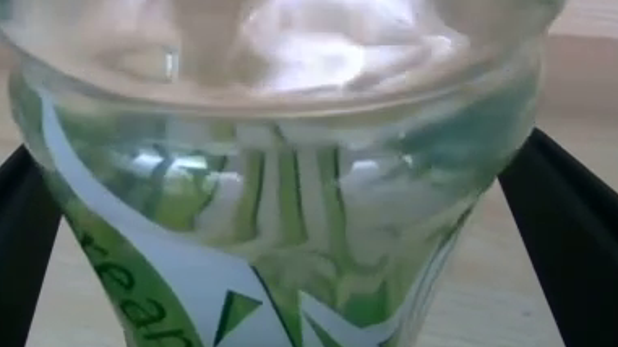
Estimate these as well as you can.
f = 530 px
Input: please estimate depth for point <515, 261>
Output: 0.248 metres
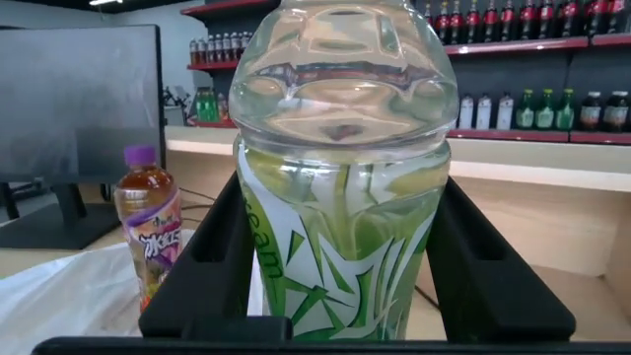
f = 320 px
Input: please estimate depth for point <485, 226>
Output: 0.089 metres
